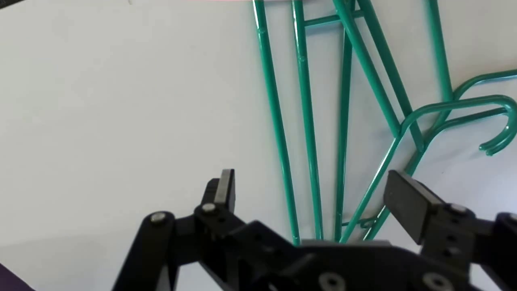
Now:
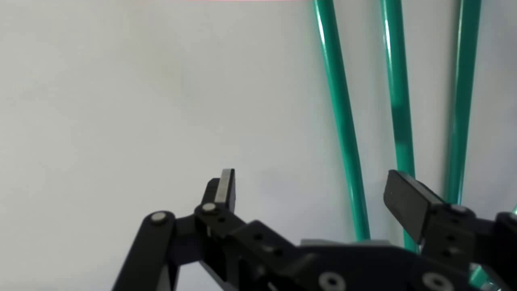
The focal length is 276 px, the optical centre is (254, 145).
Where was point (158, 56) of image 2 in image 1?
[174, 97]
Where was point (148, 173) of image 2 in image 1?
[161, 163]
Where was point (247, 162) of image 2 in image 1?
[223, 157]
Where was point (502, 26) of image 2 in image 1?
[361, 90]
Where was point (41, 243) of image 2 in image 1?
[83, 206]
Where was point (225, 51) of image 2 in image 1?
[213, 96]
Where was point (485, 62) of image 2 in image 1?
[354, 107]
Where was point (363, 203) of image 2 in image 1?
[290, 181]
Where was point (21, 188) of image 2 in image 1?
[75, 171]
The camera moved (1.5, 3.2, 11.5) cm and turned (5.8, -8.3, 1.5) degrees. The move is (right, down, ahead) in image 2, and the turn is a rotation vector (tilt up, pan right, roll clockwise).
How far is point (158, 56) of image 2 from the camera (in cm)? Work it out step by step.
Same point in image 1: (174, 97)
Lens distortion: small
Corrected for the turn = (174, 97) rotated by (-5.8, 8.3, -1.5) degrees = (216, 128)
Shift in y = 128 - 56 = 72 px
Pixels from centre = 128 - 145 = -17 px
Depth = (focal length * move down - pixels from centre * move ahead) / shift = (276 * 3.2 - (-17) * 11.5) / 72 = (883.2 - (-195.5)) / 72 = 1078.7 / 72 = 15.0 cm
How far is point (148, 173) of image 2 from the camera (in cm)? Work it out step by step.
Same point in image 1: (161, 163)
Lens distortion: small
Corrected for the turn = (161, 163) rotated by (-5.8, 8.3, -1.5) degrees = (204, 192)
Shift in x = 204 - 148 = 56 px
Pixels from centre = 204 - 254 = -50 px
Depth = (focal length * move right - pixels from centre * move ahead) / shift = (276 * 1.5 - (-50) * 11.5) / 56 = (414 - (-575)) / 56 = 989 / 56 = 17.7 cm
